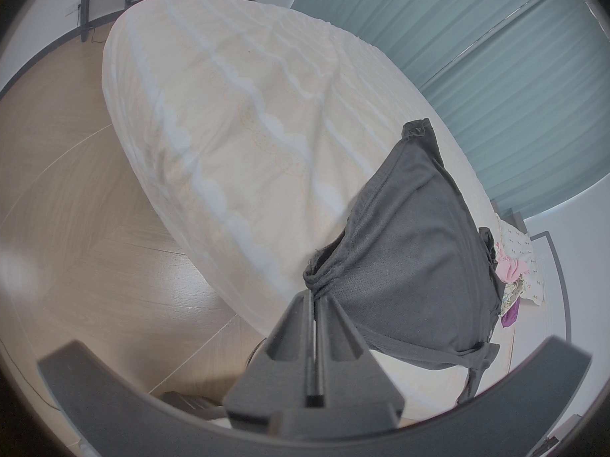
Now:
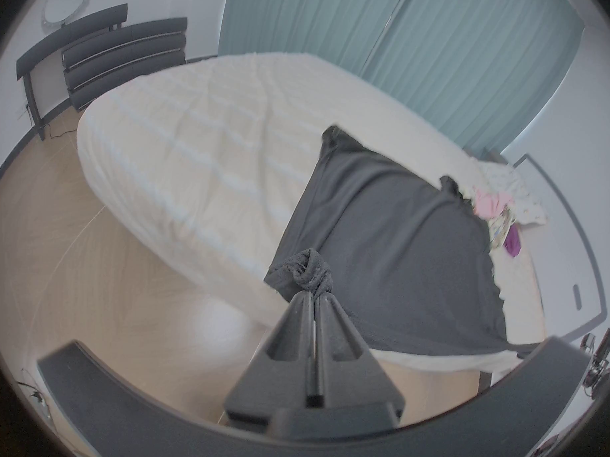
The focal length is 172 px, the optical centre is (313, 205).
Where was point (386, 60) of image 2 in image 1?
[450, 84]
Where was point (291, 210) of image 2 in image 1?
[342, 198]
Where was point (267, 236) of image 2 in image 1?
[300, 226]
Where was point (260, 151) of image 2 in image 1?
[319, 107]
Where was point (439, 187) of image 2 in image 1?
[472, 232]
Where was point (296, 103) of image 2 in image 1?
[364, 82]
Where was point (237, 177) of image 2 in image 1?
[281, 123]
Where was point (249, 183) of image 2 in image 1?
[295, 138]
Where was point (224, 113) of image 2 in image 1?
[286, 52]
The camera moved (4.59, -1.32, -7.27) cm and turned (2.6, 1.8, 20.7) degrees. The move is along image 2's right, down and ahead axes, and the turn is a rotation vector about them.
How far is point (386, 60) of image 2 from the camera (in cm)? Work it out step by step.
Same point in image 1: (450, 84)
Lens distortion: too large to triangulate
Depth ≈ 114.8 cm
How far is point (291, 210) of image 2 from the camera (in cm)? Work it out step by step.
Same point in image 1: (342, 198)
Lens distortion: small
Without the rotation = (342, 198) rotated by (-2.6, -1.8, -20.7) degrees = (334, 197)
Shift in x = 334 - 291 = 43 px
Pixels from centre = 334 - 313 = 21 px
Depth = (focal length × move right - pixels from centre × move ahead) / shift = (172 × 4.59 - 21 × (-7.27)) / 43 = (789.48 - (-152.67)) / 43 = 942.15 / 43 = 21.9 cm
